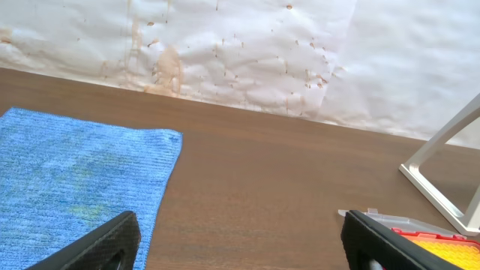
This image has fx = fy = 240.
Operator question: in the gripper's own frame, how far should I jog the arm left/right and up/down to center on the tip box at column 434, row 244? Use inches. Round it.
8 in to the right / 6 in down

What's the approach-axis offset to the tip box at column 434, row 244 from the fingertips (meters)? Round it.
0.12 m

